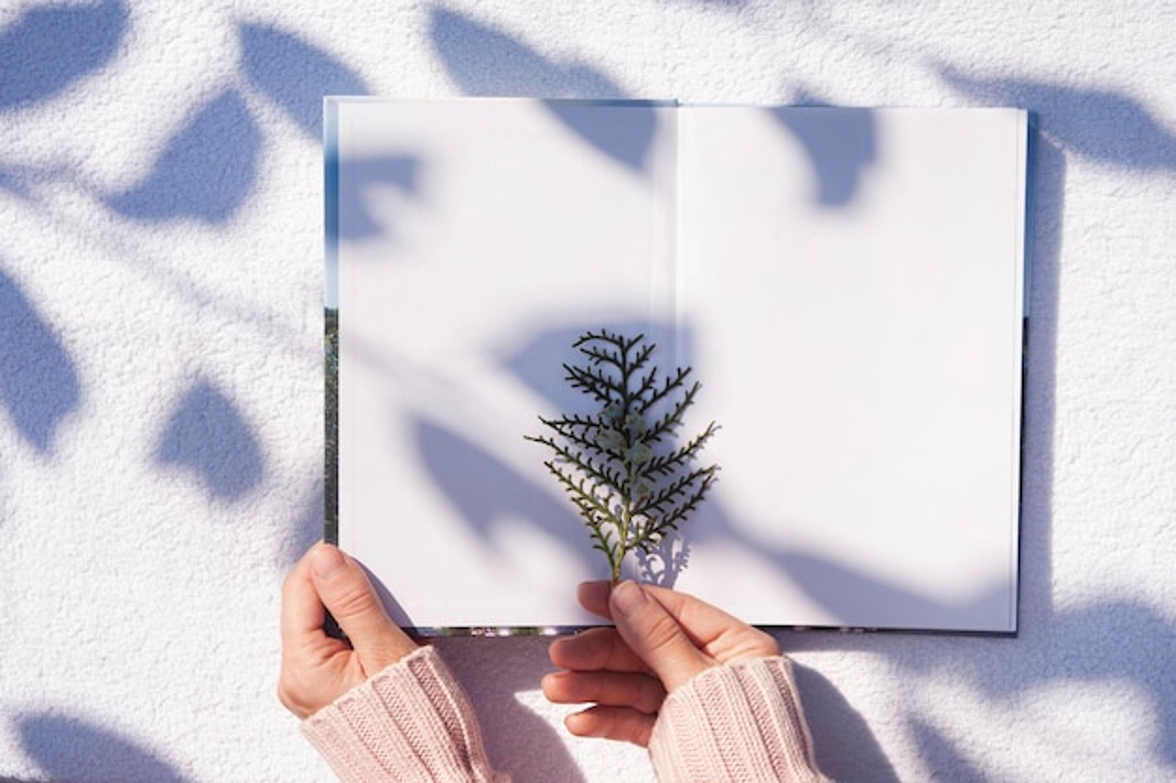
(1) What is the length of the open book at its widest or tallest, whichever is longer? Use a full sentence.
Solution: End to end, the open book spans about 298mm.
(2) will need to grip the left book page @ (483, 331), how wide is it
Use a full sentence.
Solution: The real width of the left book page @ (483, 331) is roughly 149mm.
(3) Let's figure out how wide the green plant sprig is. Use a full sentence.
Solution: To fit around the green plant sprig, the fingers should spread 80mm.
